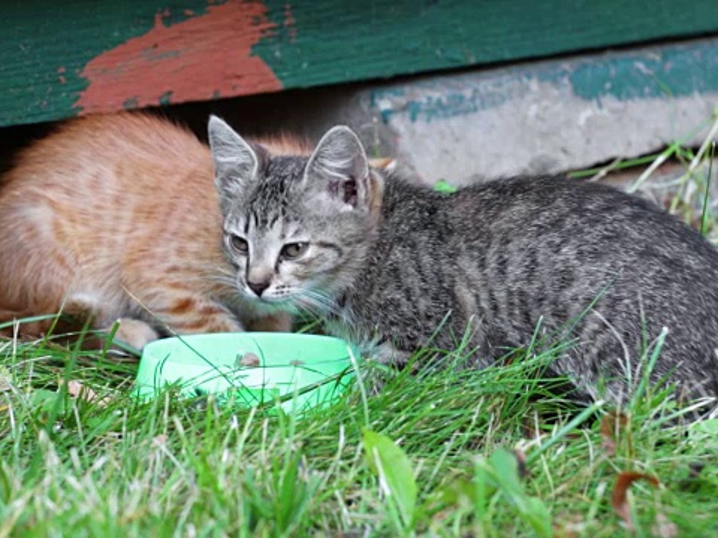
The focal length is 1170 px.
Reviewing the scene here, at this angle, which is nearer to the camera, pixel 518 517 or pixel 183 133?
pixel 518 517

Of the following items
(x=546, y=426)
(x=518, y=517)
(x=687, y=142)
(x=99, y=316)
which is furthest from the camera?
(x=687, y=142)

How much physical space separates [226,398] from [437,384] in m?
0.57

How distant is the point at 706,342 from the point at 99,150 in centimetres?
222

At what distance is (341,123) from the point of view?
15.5 feet

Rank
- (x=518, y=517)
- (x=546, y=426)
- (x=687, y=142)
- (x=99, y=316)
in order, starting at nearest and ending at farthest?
(x=518, y=517), (x=546, y=426), (x=99, y=316), (x=687, y=142)

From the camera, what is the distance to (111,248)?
159 inches

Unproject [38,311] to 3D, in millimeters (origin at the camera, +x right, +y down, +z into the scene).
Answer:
(-1088, 145, 3966)

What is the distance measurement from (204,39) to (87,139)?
1.83ft

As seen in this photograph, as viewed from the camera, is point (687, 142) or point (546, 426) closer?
point (546, 426)

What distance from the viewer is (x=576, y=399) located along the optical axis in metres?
3.34

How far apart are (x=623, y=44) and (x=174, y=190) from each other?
2.13 m

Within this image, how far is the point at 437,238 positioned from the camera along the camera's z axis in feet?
11.9

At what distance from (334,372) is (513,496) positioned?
1.04 metres

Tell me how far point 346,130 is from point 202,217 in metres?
0.76

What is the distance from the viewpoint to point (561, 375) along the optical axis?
3.31m

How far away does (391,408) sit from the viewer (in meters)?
3.03

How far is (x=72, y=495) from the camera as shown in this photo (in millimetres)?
2406

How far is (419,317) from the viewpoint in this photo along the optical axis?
3.51 meters

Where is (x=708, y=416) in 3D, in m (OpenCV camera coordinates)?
(0.92, 0.39, 3.11)

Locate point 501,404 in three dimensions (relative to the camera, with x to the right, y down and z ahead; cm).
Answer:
(38, 36, 312)

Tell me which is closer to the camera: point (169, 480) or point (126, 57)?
point (169, 480)

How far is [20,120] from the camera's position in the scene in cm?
406
